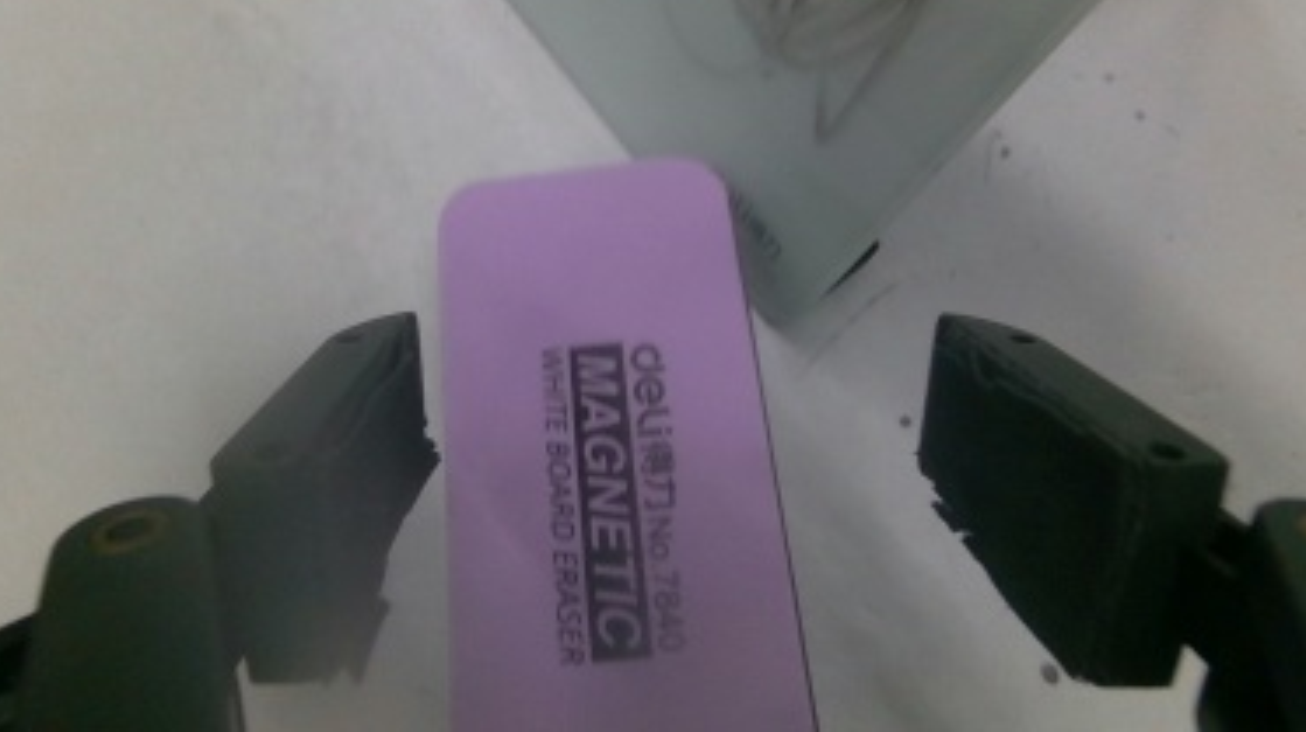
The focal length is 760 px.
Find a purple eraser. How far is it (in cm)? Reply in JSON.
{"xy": [624, 600], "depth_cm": 10.8}
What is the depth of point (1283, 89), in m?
0.162
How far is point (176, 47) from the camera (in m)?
0.181
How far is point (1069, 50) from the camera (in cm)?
16.8
